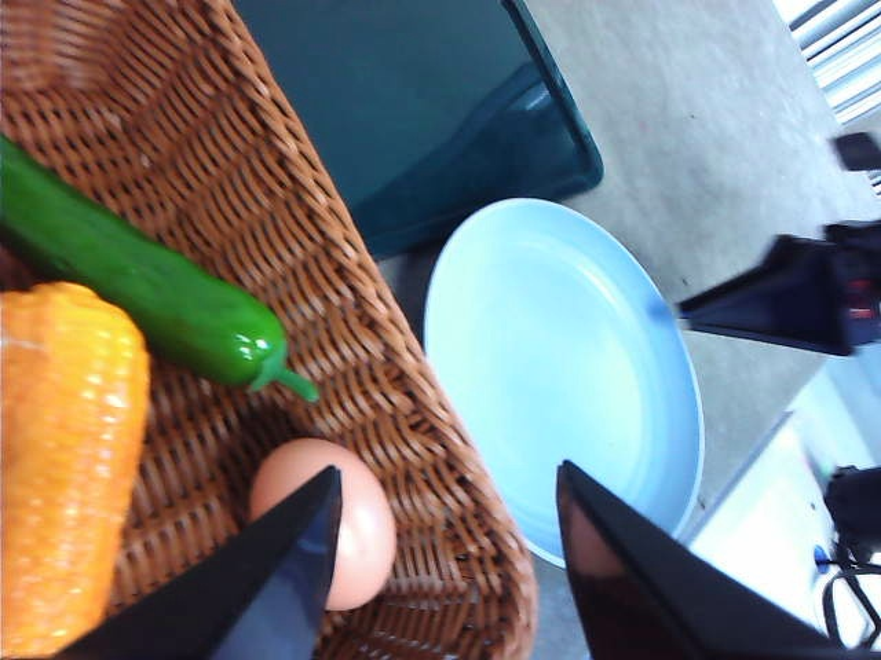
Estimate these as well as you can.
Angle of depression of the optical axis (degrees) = 50
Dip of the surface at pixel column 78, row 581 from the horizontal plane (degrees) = 33
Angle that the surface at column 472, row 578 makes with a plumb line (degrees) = 29
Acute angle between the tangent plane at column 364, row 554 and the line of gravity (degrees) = 70
